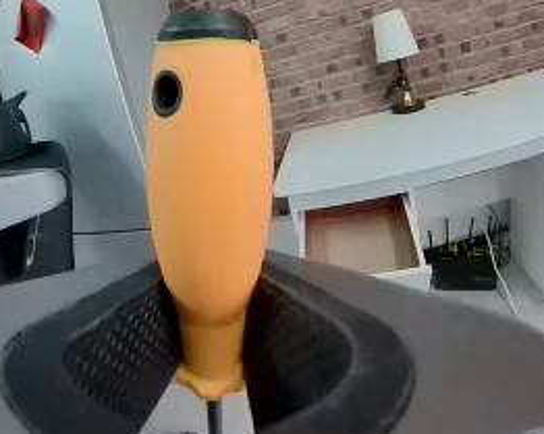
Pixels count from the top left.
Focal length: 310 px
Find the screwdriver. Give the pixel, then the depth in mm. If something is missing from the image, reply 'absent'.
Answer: (212, 187), 71 millimetres
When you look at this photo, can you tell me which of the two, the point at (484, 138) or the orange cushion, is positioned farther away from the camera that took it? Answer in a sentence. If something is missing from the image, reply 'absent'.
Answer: absent
